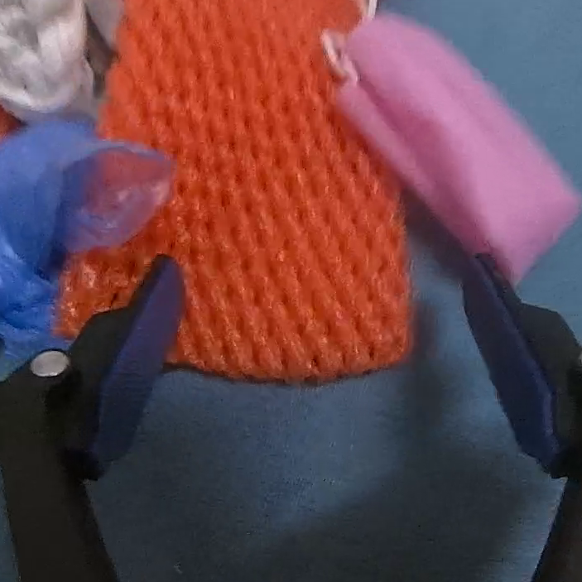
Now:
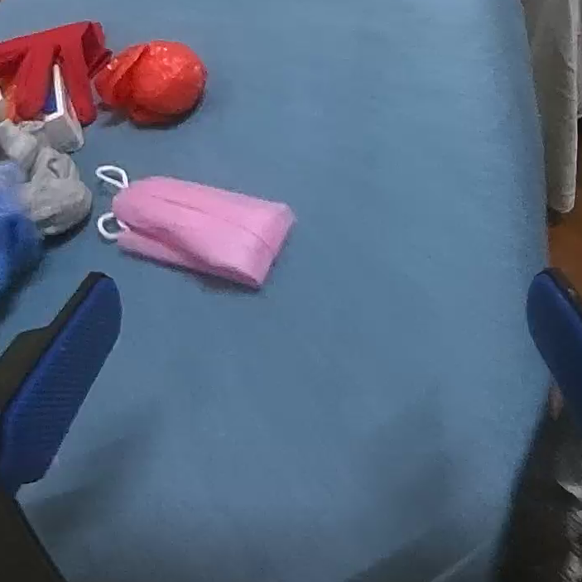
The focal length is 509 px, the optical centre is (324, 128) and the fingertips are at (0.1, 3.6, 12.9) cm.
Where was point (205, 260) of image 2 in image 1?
[466, 210]
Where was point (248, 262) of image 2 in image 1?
[515, 248]
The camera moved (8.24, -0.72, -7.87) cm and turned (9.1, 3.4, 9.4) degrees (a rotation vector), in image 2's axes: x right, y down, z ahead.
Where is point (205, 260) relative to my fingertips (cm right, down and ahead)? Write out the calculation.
Match in image 1: (466, 210)
Lens distortion: small
Without the rotation = (466, 210) rotated by (-9.1, -3.4, -9.4) degrees = (457, 271)
Parallax in x = 457 - 205 = 252 px
Pixels from centre = 457 - 324 = 133 px
Depth = (focal length · move right - pixels from centre · move ahead) / parallax = (509 · 8.24 - 133 · (-7.87)) / 252 = (4194.16 - (-1046.71)) / 252 = 5240.87 / 252 = 20.8 cm
Right of the camera ≈ -5.1 cm
Down from the camera ≈ 5.6 cm
From the fingertips = (right, down, depth) - fingertips = (-5.1, 5.6, 20.8) - (0.1, 3.6, 12.9) = (-5.2, 2.0, 7.9) cm
Is that point where the fingertips would close? no
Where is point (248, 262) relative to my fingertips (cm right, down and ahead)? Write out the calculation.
Match in image 1: (515, 248)
Lens distortion: large, but it mostly cancels out here
Without the rotation = (515, 248) rotated by (-9.1, -3.4, -9.4) degrees = (513, 301)
Parallax in x = 513 - 248 = 265 px
Pixels from centre = 513 - 324 = 189 px
Depth = (focal length · move right - pixels from centre · move ahead) / parallax = (509 · 8.24 - 189 · (-7.87)) / 265 = (4194.16 - (-1487.43)) / 265 = 5681.59 / 265 = 21.4 cm
Right of the camera ≈ -3.3 cm
Down from the camera ≈ 5.8 cm
From the fingertips = (right, down, depth) - fingertips = (-3.3, 5.8, 21.4) - (0.1, 3.6, 12.9) = (-3.4, 2.2, 8.5) cm
Is that point where the fingertips would close? no
